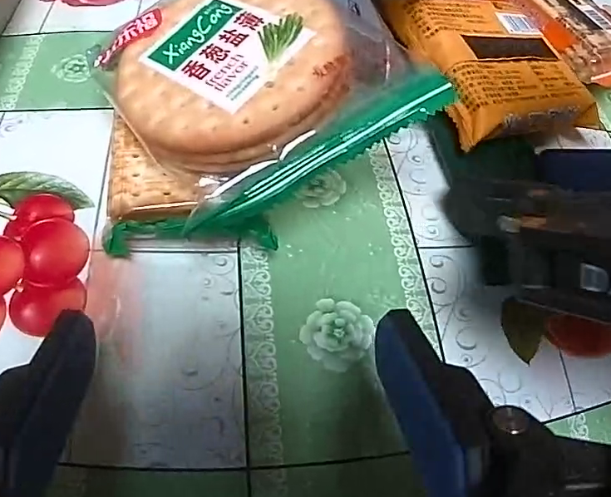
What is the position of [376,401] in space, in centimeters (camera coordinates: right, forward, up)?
(2.1, 14.2, -4.4)

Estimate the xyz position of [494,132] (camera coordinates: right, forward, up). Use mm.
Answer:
(74, 186, 43)

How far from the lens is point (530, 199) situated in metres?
0.133

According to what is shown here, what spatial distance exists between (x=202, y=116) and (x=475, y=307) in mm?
107

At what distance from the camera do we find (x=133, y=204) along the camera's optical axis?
14.1cm

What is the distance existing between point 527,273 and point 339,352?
6.1 cm

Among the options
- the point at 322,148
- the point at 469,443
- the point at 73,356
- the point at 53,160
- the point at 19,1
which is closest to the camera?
the point at 469,443

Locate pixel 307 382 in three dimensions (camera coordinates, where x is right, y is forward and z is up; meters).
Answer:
(0.001, 0.142, -0.038)

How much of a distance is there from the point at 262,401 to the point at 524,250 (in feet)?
0.258

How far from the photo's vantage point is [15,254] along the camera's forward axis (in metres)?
0.145

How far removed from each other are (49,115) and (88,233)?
64 millimetres

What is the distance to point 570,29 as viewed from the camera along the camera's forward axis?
0.223 meters

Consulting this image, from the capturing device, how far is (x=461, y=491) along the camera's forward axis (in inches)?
2.84

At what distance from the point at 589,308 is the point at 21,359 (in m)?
0.145

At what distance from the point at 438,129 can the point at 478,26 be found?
0.053 meters

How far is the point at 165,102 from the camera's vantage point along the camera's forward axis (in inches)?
5.50

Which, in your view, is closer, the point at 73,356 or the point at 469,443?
the point at 469,443

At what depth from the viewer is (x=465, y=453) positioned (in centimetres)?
7.5

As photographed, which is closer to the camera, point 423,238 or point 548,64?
point 423,238

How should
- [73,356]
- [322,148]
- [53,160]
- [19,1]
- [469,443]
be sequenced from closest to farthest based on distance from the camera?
[469,443]
[73,356]
[322,148]
[53,160]
[19,1]

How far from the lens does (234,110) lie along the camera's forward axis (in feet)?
0.444

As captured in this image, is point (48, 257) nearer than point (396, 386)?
No

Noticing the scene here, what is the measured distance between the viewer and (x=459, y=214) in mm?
176
